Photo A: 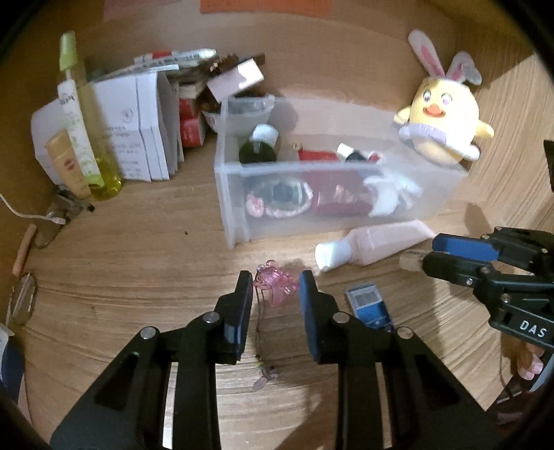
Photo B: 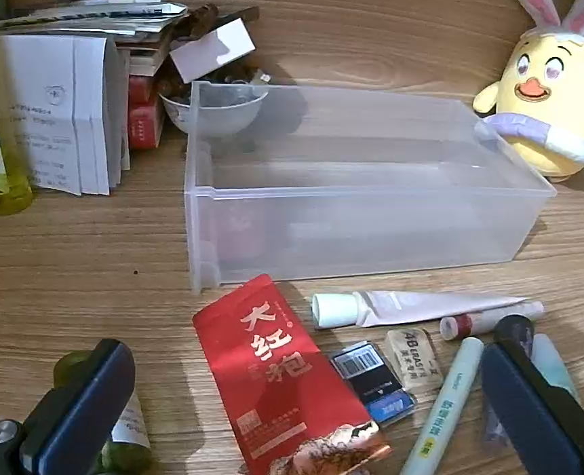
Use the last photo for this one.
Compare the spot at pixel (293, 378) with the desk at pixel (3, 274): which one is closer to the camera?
spot at pixel (293, 378)
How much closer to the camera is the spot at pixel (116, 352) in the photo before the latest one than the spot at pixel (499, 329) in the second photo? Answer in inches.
5.3
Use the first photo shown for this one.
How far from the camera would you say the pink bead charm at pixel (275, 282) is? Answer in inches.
5.8
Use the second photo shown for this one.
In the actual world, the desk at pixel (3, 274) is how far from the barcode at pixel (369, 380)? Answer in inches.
10.0
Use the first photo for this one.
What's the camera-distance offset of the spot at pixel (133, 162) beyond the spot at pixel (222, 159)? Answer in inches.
3.4
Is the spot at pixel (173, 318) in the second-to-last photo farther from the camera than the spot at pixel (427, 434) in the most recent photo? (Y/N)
N.
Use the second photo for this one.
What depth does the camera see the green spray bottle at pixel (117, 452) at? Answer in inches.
5.7
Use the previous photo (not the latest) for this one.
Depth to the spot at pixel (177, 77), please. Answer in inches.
7.1
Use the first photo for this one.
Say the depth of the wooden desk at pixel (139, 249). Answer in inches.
6.5
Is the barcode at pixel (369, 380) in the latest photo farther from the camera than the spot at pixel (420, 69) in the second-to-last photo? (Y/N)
N.
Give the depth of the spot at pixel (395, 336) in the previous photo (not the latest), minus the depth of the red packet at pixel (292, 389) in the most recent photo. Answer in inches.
-4.6
